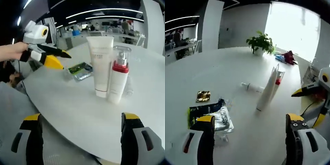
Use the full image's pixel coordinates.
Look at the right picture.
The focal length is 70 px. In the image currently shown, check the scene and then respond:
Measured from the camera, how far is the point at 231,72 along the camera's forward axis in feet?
1.515

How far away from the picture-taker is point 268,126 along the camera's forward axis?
0.699 feet

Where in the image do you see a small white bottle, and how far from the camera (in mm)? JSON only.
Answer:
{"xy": [253, 87], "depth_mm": 335}

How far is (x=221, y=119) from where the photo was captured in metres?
0.208

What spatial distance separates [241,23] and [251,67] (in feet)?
8.853

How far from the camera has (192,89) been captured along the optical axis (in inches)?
11.20

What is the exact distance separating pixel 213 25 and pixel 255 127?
9.837 ft

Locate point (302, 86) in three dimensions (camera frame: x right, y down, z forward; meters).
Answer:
(1.612, 0.106, 1.704)

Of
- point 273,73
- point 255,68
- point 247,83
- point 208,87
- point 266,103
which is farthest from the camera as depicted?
point 255,68

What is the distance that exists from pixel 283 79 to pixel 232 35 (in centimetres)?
300.2

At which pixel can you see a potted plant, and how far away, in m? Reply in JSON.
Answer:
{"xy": [261, 42], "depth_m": 0.810}

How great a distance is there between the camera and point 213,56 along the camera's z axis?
0.692m

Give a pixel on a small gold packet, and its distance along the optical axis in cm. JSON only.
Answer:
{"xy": [203, 96], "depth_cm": 26.7}

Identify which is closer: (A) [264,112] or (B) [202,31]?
(A) [264,112]

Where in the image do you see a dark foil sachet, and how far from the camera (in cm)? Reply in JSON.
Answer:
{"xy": [207, 109], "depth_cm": 22.3}

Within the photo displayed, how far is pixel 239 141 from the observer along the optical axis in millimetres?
160

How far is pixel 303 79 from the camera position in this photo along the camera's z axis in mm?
1776

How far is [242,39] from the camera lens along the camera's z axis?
2.477 m

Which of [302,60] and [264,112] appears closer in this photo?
[264,112]

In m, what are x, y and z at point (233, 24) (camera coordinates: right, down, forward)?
(-0.575, -2.412, 2.295)

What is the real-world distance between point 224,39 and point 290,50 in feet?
9.692
